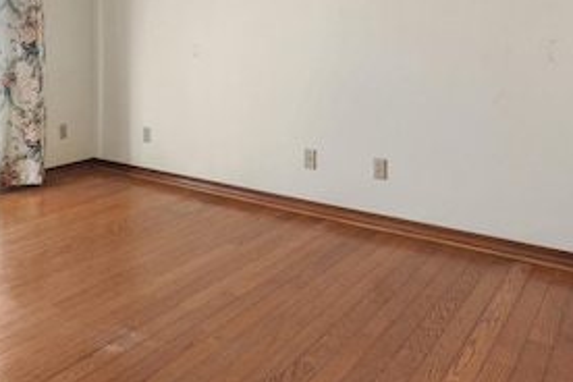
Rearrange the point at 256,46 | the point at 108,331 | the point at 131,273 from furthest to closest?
the point at 256,46 → the point at 131,273 → the point at 108,331

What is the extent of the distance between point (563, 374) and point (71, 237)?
2264 millimetres

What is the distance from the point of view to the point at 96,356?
6.70 feet

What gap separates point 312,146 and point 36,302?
2.05 metres

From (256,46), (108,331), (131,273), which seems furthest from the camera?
(256,46)

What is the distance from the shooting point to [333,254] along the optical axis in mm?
3225

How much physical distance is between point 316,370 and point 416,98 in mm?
1856

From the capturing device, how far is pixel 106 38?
178 inches

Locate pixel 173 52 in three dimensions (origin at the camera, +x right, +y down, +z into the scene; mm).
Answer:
(-877, -1070, 4246)

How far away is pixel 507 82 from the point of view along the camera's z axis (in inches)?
128

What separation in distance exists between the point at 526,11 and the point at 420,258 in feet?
4.47

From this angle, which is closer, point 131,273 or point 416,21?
point 131,273

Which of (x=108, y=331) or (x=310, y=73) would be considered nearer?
(x=108, y=331)

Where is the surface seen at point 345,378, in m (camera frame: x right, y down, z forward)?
(0.16, 0.60, 2.12)

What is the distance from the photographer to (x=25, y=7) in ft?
12.0

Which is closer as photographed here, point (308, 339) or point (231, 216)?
point (308, 339)

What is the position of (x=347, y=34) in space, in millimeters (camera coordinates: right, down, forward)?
(350, -969, 3560)

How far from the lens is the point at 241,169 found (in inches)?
162

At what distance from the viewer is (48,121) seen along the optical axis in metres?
4.29

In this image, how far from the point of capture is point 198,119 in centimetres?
422

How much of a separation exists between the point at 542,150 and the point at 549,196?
9.1 inches

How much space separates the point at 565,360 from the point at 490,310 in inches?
14.6

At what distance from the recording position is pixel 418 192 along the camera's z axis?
11.7ft
